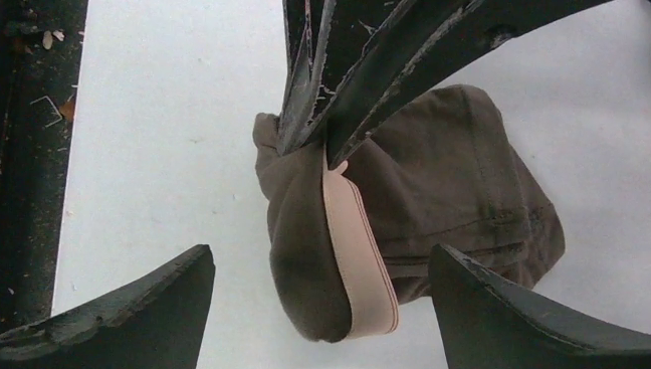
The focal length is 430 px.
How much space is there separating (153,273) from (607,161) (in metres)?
0.269

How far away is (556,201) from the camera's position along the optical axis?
0.813 ft

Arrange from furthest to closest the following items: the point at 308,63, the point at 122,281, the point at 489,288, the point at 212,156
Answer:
the point at 212,156 > the point at 122,281 > the point at 308,63 > the point at 489,288

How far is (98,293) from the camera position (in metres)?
0.172

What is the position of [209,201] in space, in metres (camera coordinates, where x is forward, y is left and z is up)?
(0.192, 0.052, -0.008)

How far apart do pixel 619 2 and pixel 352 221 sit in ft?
0.897

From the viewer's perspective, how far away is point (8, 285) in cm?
17.8

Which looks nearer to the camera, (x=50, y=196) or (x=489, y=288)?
(x=489, y=288)

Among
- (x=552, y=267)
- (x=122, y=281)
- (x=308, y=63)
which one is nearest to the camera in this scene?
(x=308, y=63)

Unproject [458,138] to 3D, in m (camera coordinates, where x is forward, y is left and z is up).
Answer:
(0.214, -0.065, 0.023)

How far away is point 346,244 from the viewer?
0.140 meters

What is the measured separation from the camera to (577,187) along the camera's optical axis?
0.835 feet

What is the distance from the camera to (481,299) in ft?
0.326

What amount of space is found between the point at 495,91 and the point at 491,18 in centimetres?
16.4

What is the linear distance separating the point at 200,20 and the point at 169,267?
5.34 inches

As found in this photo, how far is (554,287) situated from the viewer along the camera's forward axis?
0.237 meters

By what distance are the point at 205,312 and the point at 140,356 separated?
0.164ft

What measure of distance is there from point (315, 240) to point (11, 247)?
0.139 m

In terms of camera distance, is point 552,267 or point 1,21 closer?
point 1,21

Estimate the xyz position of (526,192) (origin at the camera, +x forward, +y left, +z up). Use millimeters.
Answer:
(220, -103, -4)

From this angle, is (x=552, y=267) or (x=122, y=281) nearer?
(x=122, y=281)

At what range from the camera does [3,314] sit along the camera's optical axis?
175 mm

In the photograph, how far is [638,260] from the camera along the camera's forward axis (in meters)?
0.258
